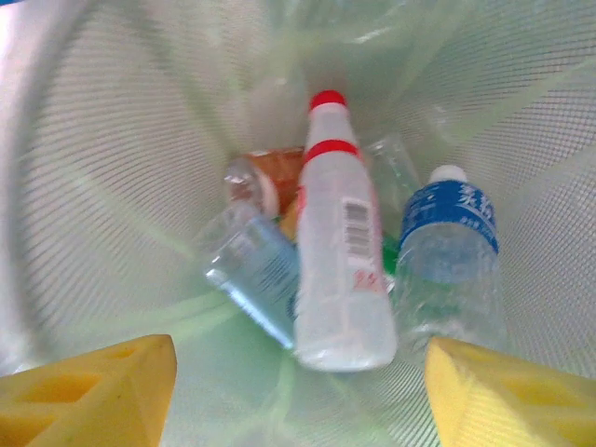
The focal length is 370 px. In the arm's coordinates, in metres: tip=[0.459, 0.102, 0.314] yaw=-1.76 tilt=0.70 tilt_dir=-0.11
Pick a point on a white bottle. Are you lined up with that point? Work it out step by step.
White bottle: at (340, 252)
Where the gripper would land if it went straight down: (312, 331)
Gap right in the image ~ 0.015 m
Gap up in the image ~ 0.042 m
Image right, in the arm's axes = (cos(yaw), sin(yaw)) = (cos(-1.76), sin(-1.76)) = (-0.188, -0.982)
Image up, in the arm's axes = (-sin(yaw), cos(yaw)) = (0.982, -0.188)
Move = gap right * image right + gap up * image up = 0.015 * (-0.188, -0.982) + 0.042 * (0.982, -0.188) = (0.038, -0.023) m
New position = tip + move = (0.459, 0.102) + (0.038, -0.023) = (0.497, 0.079) m
Distance to move = sqrt(0.038**2 + (-0.023)**2) = 0.044 m
Lined up (within 0.02 m)? 0.044 >= 0.02, so no
